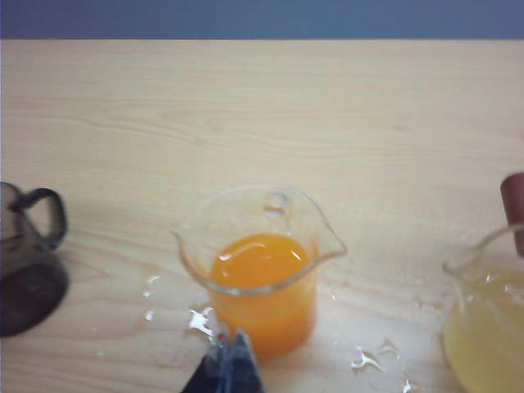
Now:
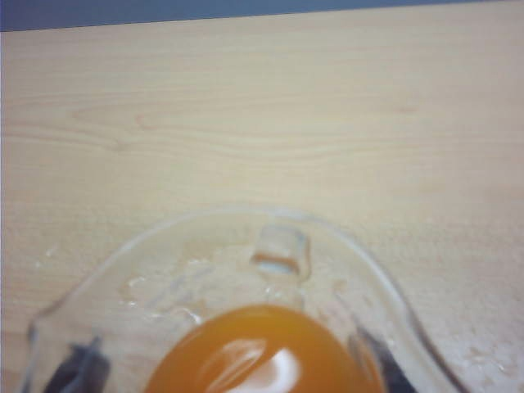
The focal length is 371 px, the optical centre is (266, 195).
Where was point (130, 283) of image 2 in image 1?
[210, 225]
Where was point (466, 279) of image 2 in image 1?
[408, 236]
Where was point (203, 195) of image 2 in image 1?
[253, 177]
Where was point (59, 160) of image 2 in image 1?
[158, 148]
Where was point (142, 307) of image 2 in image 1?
[217, 238]
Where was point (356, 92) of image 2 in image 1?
[367, 111]
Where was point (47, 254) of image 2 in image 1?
[159, 206]
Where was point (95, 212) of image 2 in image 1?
[185, 183]
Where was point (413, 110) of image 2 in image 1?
[405, 127]
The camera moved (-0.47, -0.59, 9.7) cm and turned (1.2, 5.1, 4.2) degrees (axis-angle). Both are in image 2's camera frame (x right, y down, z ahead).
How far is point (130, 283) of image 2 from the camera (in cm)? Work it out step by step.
In image 1: (210, 225)
Lens distortion: small
Corrected for the turn = (210, 225) rotated by (-1.2, -5.1, -4.2) degrees = (178, 239)
Shift in x = 178 - 130 = 48 px
Pixels from centre = 178 - 266 = -88 px
Depth = (focal length * move right - pixels from centre * move ahead) / shift = (371 * (-0.47) - (-88) * 9.7) / 48 = (-174.37 - (-853.6)) / 48 = 679.23 / 48 = 14.2 cm
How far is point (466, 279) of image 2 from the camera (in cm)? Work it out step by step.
In image 1: (408, 236)
Lens distortion: small
Corrected for the turn = (408, 236) rotated by (-1.2, -5.1, -4.2) degrees = (374, 234)
Shift in x = 374 - 466 = -92 px
Pixels from centre = 374 - 266 = 108 px
Depth = (focal length * move right - pixels from centre * move ahead) / shift = (371 * (-0.47) - 108 * 9.7) / (-92) = (-174.37 - 1047.6) / (-92) = -1221.97 / (-92) = 13.3 cm
